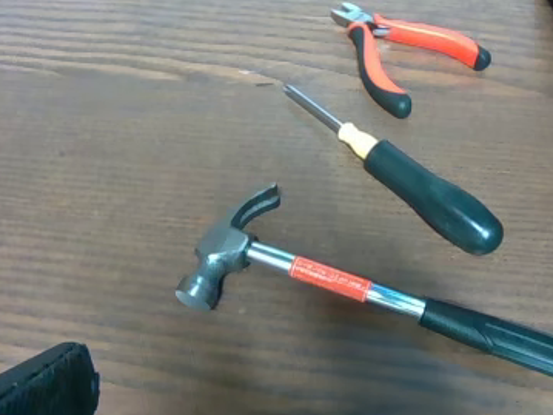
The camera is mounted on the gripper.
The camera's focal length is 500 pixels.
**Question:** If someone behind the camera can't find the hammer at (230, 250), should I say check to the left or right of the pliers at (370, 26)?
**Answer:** left

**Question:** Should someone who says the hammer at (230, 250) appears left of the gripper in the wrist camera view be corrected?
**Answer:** no

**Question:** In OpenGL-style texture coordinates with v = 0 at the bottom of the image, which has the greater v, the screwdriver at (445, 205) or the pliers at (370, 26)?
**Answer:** the pliers

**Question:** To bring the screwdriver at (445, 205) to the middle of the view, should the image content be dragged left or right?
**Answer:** left

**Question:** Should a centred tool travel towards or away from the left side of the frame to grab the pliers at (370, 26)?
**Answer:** away from

